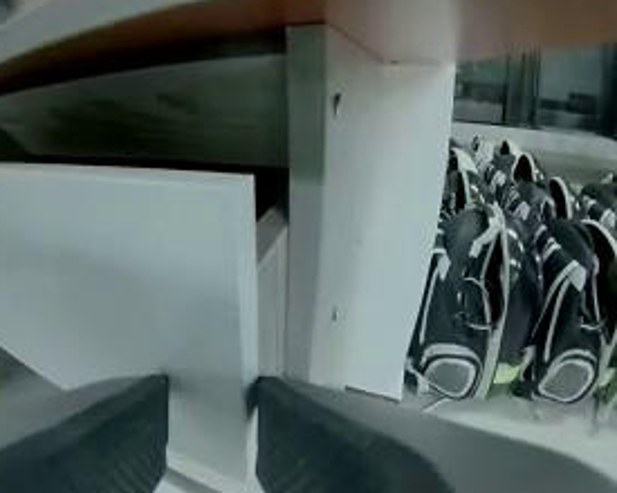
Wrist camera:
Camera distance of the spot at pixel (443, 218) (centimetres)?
98.7 cm
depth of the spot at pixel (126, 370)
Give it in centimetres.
11.4 cm
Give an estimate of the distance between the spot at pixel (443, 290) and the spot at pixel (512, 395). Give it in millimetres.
361 mm
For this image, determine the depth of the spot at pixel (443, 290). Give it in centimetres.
70.2 cm
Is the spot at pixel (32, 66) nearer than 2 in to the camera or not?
No
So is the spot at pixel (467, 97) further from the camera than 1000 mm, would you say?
Yes
